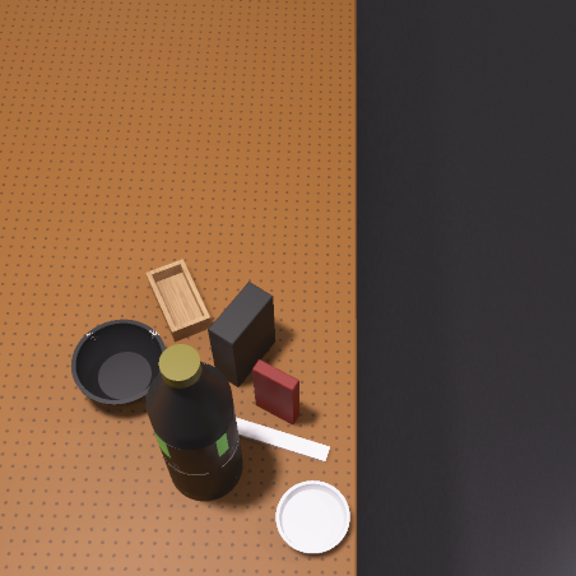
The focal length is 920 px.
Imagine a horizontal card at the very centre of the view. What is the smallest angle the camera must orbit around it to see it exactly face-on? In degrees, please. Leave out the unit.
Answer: 31
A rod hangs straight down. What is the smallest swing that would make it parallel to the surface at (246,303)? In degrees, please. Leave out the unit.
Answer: 90
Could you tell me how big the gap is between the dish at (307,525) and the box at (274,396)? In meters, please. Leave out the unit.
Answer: 0.06
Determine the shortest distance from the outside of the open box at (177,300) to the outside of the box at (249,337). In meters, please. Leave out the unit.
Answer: 0.03
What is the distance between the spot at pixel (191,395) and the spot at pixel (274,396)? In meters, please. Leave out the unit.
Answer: 0.17
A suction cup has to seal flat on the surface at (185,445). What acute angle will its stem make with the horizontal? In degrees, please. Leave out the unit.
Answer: 1
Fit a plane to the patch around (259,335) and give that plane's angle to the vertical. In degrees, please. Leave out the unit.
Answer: 0
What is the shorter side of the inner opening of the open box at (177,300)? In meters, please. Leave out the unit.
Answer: 0.03
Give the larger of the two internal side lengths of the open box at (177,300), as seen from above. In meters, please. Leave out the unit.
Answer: 0.07
